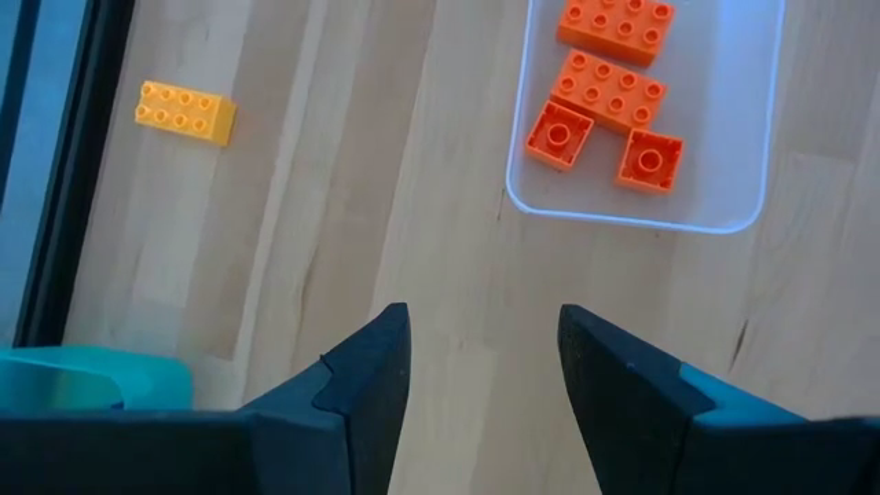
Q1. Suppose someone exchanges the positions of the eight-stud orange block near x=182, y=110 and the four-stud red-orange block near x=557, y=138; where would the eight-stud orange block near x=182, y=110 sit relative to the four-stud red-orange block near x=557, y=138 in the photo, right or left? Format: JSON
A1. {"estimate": "right"}

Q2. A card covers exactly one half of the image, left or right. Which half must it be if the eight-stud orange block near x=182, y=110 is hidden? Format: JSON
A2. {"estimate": "left"}

